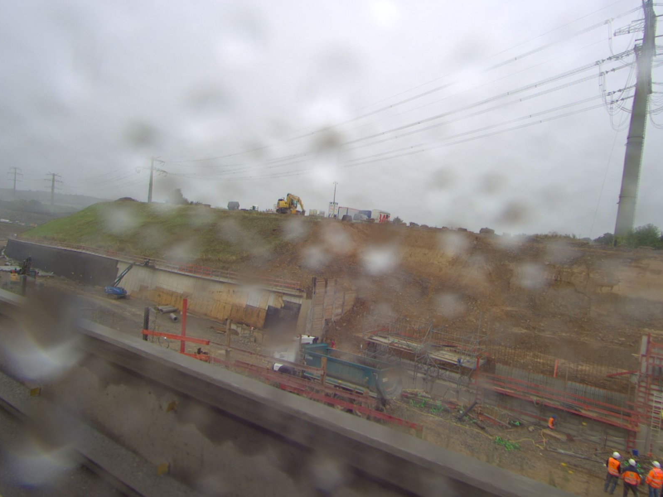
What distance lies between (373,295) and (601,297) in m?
26.7

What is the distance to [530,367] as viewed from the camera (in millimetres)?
35367

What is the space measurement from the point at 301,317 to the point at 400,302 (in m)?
14.5

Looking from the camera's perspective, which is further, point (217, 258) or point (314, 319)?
point (217, 258)

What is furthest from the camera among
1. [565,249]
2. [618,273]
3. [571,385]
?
[565,249]

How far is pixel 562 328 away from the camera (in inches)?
1767

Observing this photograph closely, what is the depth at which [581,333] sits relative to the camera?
43437 millimetres

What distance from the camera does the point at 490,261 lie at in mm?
54884

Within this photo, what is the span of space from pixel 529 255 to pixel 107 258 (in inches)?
2814

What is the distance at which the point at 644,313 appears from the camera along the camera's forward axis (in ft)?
144

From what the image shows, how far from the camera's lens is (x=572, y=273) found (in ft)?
168

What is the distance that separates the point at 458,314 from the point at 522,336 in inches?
308

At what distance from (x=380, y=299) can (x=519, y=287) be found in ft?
58.0

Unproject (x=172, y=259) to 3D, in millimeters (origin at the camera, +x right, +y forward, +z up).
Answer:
(-26353, 68162, -1704)

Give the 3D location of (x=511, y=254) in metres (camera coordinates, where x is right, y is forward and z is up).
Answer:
(24.90, 56.18, -0.72)

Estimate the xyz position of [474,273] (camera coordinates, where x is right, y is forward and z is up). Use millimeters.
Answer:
(18574, 52795, -3068)

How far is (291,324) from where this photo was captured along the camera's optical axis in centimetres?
4483

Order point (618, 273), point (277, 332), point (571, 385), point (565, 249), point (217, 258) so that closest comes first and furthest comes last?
point (571, 385) → point (277, 332) → point (618, 273) → point (565, 249) → point (217, 258)

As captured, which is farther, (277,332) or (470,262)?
(470,262)

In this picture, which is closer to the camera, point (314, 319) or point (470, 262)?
point (314, 319)

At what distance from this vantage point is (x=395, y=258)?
2388 inches

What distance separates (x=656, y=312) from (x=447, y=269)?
75.6ft

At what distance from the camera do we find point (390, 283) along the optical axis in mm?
56338
